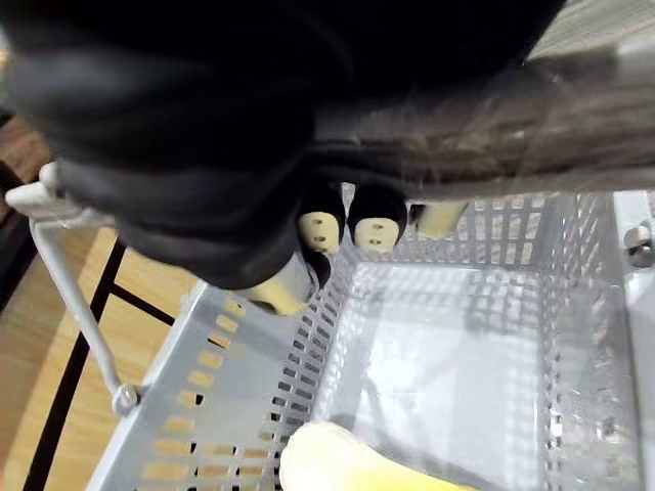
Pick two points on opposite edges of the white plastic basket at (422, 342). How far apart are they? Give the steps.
True span ≈ 24.0 cm
Edges: (166, 342), (629, 342)
Span in pixels = 629 - 166 = 463 px
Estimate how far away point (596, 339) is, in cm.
14.4
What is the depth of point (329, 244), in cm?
9.9
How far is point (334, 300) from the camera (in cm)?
36.4
